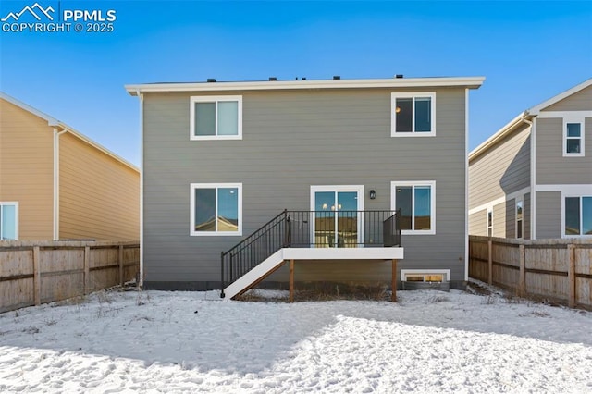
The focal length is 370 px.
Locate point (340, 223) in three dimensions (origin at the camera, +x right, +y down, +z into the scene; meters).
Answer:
(1.26, 0.74, 10.47)

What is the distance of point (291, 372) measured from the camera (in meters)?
4.32

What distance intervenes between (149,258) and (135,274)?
285 cm

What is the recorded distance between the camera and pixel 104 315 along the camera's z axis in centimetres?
674

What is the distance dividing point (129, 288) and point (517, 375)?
33.7 ft

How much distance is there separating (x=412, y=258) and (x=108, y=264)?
29.9 ft

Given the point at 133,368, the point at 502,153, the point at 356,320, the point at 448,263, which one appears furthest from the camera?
the point at 502,153

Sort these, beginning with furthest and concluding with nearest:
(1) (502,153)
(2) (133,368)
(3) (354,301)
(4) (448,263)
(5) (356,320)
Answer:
(1) (502,153) → (4) (448,263) → (3) (354,301) → (5) (356,320) → (2) (133,368)

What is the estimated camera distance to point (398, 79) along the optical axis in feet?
34.5

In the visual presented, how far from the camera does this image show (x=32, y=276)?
838 centimetres

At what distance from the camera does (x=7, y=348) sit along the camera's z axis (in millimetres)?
4945

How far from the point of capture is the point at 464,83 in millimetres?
10391

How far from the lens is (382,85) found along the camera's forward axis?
10.6 metres

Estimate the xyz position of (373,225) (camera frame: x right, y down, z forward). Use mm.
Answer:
(2175, 795, 10477)

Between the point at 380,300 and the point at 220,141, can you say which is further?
the point at 220,141

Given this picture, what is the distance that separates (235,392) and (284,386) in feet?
1.71

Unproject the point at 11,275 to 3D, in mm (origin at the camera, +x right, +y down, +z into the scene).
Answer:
(-5953, 1636, 7785)

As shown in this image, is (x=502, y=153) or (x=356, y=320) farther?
(x=502, y=153)

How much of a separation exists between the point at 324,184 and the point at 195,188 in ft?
12.3

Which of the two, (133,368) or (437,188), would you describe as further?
(437,188)

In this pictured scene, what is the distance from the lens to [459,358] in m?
4.87

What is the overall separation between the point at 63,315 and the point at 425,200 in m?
9.07

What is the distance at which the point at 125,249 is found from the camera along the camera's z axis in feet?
41.5
